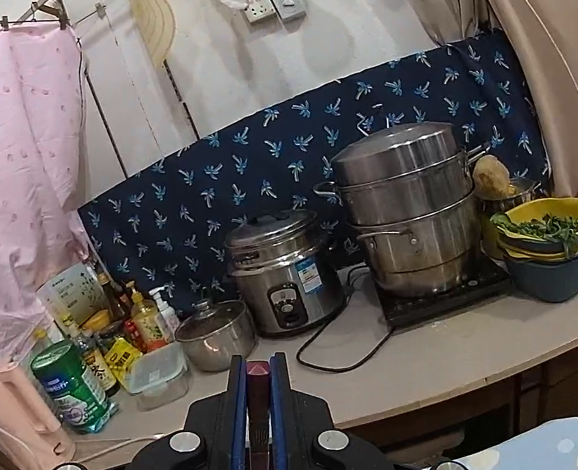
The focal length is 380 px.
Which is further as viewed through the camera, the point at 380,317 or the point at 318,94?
the point at 318,94

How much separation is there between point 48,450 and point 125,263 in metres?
0.719

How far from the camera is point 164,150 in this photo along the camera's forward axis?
1.173 meters

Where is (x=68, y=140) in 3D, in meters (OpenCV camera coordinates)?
(-0.710, -0.329, 1.067)

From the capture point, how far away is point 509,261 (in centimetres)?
66.9

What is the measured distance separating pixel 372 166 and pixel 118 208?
0.819 metres

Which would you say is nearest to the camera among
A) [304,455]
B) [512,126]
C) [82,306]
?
[304,455]

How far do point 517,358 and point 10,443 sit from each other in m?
0.898

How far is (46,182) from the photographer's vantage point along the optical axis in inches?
37.12

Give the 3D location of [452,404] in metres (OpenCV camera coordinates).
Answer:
(0.329, 0.322, 0.645)

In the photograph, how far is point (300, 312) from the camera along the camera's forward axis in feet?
2.756

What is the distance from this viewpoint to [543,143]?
0.853 metres

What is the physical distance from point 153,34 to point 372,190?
2.304 feet

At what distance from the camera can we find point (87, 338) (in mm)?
878

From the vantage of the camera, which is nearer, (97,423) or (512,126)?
(97,423)

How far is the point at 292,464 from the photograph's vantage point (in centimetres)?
6.6

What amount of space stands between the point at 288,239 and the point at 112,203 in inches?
25.25

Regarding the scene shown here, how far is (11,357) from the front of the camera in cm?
71.2

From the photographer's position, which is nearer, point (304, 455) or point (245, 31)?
point (304, 455)

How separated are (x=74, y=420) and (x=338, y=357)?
0.618 meters

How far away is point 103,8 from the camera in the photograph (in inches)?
41.37

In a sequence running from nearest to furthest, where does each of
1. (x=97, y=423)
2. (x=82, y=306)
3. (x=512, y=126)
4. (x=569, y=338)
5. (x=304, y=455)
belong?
1. (x=304, y=455)
2. (x=569, y=338)
3. (x=97, y=423)
4. (x=512, y=126)
5. (x=82, y=306)

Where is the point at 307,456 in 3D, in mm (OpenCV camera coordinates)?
(5, 45, 69)
